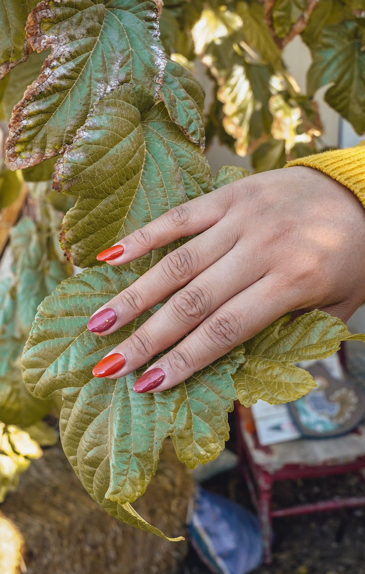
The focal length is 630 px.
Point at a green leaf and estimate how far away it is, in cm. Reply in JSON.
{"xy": [112, 405], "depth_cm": 27.7}
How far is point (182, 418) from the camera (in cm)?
26.9
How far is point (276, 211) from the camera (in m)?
0.288
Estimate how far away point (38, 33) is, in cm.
27.2
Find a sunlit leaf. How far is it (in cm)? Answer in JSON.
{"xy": [124, 173], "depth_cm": 28.2}
